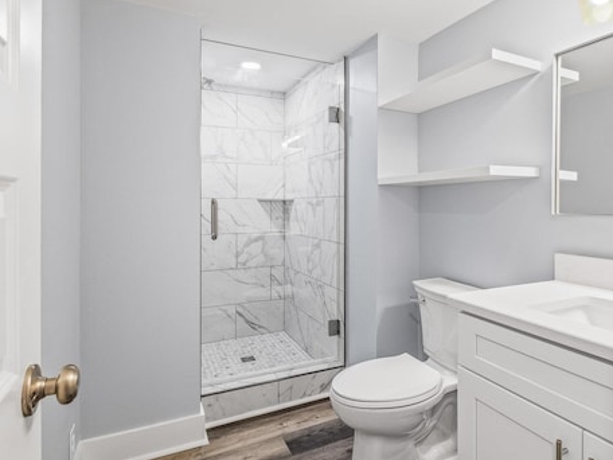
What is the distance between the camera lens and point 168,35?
203 cm

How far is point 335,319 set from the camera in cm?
275

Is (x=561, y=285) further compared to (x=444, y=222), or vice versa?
(x=444, y=222)

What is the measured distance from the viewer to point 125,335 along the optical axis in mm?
2031

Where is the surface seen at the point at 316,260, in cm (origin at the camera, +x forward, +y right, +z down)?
(299, 9, 22)

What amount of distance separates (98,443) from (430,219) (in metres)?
2.07

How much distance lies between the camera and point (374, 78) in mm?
2287

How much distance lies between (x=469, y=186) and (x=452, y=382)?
3.25 feet

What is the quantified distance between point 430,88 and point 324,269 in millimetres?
1484

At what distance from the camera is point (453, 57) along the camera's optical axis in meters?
2.10

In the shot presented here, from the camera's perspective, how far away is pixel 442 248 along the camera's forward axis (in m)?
2.25

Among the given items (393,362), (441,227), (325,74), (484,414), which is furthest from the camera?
(325,74)

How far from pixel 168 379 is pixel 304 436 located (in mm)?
774

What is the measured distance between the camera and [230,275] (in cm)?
331

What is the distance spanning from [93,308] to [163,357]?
42 cm

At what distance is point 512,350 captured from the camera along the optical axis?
116 centimetres

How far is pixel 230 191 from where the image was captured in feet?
10.7

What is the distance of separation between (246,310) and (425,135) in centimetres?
203

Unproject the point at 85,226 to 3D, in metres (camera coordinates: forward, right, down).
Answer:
(1.94, -1.04, -0.02)

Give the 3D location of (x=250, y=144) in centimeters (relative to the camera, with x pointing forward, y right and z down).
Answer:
(326, -45, -72)

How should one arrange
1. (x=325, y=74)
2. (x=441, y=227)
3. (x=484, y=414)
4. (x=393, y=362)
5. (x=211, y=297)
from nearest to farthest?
(x=484, y=414) → (x=393, y=362) → (x=441, y=227) → (x=325, y=74) → (x=211, y=297)

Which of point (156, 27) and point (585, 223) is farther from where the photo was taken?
point (156, 27)

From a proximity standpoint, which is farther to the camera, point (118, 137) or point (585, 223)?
point (118, 137)
